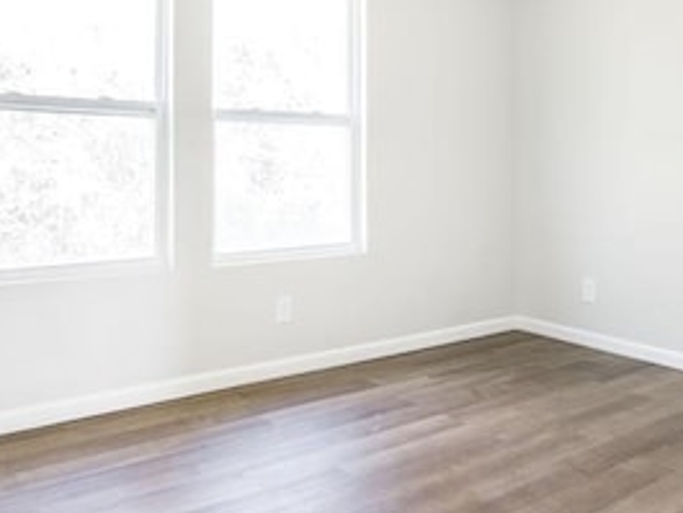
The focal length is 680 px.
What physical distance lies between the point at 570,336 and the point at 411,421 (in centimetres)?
171

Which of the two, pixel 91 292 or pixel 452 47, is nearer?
pixel 91 292

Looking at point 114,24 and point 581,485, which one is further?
point 114,24

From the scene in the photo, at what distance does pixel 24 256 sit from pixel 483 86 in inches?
112

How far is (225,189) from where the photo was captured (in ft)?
11.8

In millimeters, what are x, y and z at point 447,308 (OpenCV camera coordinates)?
(700, 310, 4390)

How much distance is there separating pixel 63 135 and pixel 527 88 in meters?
2.86

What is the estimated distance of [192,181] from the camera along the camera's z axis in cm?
341

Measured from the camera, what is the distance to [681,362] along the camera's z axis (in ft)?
11.9

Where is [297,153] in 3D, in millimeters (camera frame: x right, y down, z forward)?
(-224, -591, 3809)

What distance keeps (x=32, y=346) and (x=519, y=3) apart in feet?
11.5

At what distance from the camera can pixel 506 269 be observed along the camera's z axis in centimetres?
466

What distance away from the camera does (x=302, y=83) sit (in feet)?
12.4

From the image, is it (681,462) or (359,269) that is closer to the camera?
(681,462)

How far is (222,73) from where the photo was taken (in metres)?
3.51

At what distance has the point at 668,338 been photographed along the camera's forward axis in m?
3.69

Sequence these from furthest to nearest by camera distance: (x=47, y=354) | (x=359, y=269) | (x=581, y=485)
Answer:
1. (x=359, y=269)
2. (x=47, y=354)
3. (x=581, y=485)

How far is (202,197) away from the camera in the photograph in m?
3.44

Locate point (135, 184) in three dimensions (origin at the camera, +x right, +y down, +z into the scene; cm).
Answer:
(-94, -36, 331)

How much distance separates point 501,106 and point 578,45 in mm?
687

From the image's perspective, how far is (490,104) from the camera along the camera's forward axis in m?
4.45

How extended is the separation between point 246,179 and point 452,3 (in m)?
1.79

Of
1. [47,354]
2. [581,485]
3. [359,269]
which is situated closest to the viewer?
[581,485]
